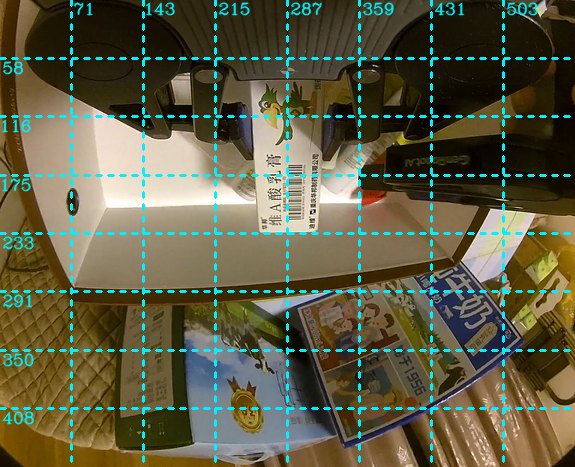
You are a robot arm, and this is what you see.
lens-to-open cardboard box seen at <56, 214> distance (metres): 0.128
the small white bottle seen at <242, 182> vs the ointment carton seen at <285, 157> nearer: ointment carton
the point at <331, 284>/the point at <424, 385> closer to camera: point at <331, 284>
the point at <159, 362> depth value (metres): 0.198
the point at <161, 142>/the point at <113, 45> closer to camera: point at <113, 45>
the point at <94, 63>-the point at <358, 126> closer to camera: point at <94, 63>
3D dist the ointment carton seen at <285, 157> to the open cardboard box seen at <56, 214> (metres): 0.153
